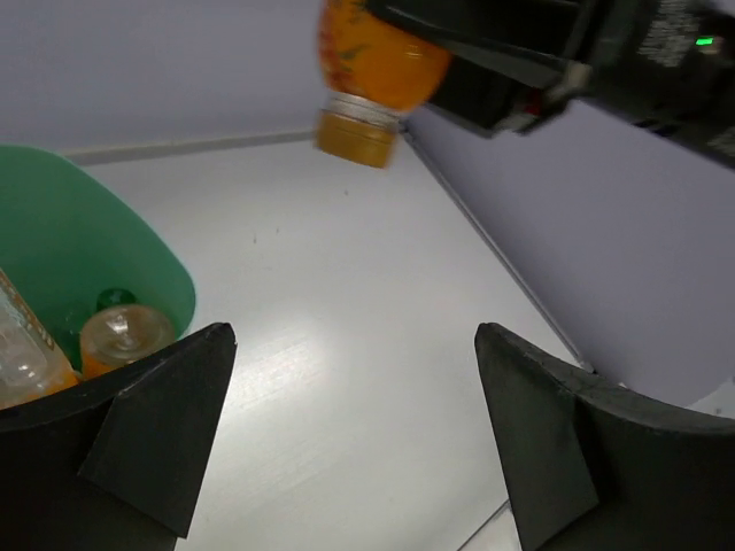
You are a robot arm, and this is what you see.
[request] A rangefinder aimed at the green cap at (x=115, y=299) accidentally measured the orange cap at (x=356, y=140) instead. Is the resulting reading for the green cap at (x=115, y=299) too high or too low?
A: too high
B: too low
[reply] B
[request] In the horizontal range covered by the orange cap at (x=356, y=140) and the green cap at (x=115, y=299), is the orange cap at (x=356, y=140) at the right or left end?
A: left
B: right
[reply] B
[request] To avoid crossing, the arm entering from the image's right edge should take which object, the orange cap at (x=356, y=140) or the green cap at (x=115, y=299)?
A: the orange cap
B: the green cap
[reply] A
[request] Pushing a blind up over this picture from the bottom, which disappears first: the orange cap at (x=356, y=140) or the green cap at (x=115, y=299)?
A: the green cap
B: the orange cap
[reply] A
